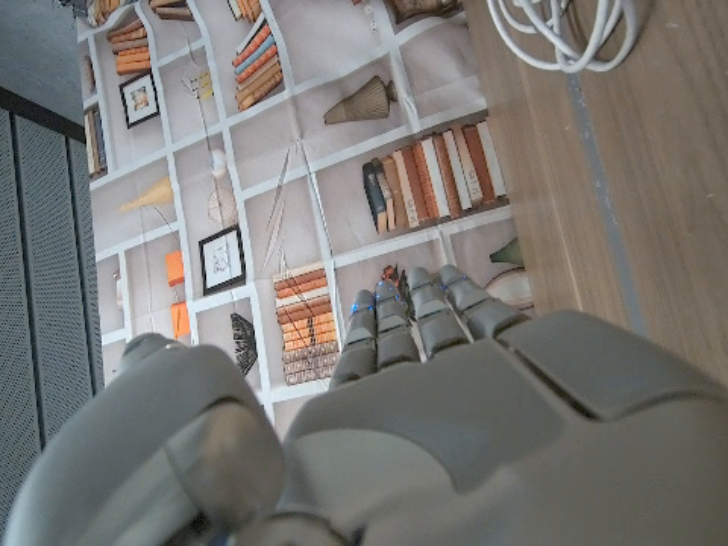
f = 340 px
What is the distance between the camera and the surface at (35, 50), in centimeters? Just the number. 111.4
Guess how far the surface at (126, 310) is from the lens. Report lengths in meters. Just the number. 0.677
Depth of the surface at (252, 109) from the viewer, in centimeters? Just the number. 66.4
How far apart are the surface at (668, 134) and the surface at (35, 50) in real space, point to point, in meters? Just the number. 1.706
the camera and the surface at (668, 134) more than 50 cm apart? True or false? false
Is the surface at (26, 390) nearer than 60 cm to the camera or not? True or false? false
